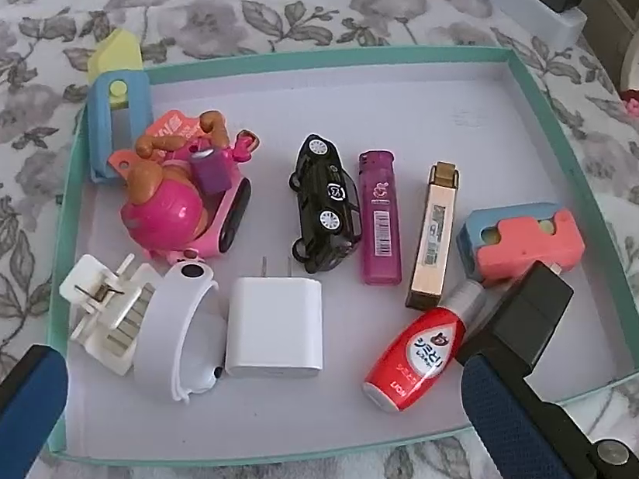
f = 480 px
The distance of the gold harmonica at x=435, y=238 from the black box at x=524, y=323 is about 64mm.
Ranking the purple lighter and the black box by depth, the farther comes out as the purple lighter.
The white plug has a width of 42mm.
Seen from the camera, of the red-and-white tube and the teal-rimmed white tray the further one is the teal-rimmed white tray.
Between the white clip and the black toy car, the object deeper in the scene is the black toy car.
